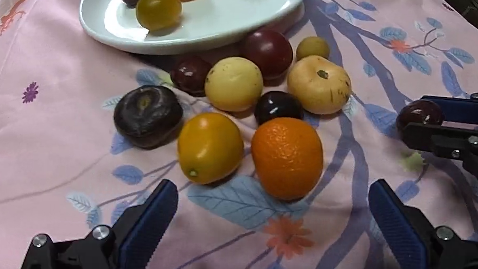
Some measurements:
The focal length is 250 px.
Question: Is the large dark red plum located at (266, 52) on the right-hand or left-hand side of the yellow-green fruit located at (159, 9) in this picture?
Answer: right

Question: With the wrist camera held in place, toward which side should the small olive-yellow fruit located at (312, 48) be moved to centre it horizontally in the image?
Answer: left

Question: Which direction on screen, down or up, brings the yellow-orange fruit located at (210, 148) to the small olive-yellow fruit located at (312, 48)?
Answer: up

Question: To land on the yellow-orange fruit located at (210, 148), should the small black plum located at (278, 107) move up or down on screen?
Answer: down

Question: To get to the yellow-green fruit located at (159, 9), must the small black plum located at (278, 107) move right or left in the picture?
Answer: left

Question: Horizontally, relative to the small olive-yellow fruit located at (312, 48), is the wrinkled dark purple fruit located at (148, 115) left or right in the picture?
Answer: left

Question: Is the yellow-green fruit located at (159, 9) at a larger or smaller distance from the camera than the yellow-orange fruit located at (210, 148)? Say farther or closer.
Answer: farther

